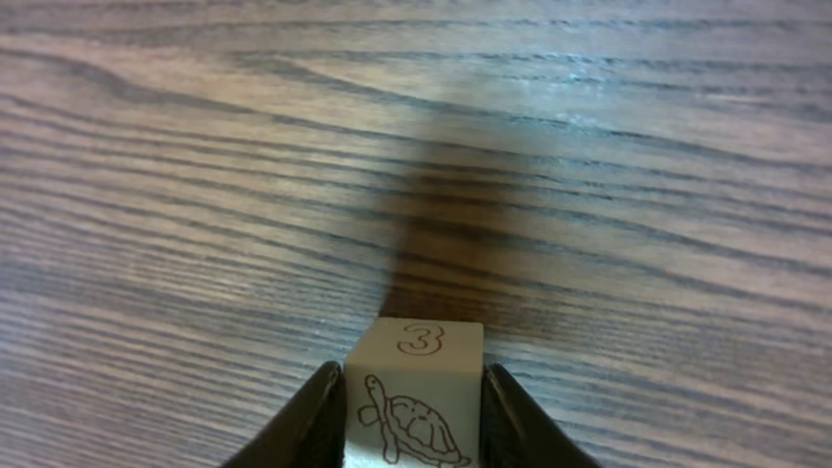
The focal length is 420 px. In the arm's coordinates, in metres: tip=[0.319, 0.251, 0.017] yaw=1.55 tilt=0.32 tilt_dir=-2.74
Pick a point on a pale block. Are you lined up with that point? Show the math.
Pale block: pixel (414, 362)
Where the gripper would land: (411, 386)
Error right in the image ≈ 0.001 m
Error up in the image ≈ 0.007 m
Image right, in the arm's axes = (cos(yaw), sin(yaw)) = (cos(1.55), sin(1.55)) = (0.021, 1.000)
Image up, in the arm's axes = (-sin(yaw), cos(yaw)) = (-1.000, 0.021)
Move = error right × image right + error up × image up = 0.001 × (0.021, 1.000) + 0.007 × (-1.000, 0.021) = (-0.007, 0.001) m
Target = tip + move = (0.319, 0.251) + (-0.007, 0.001) = (0.312, 0.252) m
Length of the move = √((-0.007)² + 0.001²) = 0.007 m
Lined up (within 0.02 m)? 0.007 < 0.02, so yes
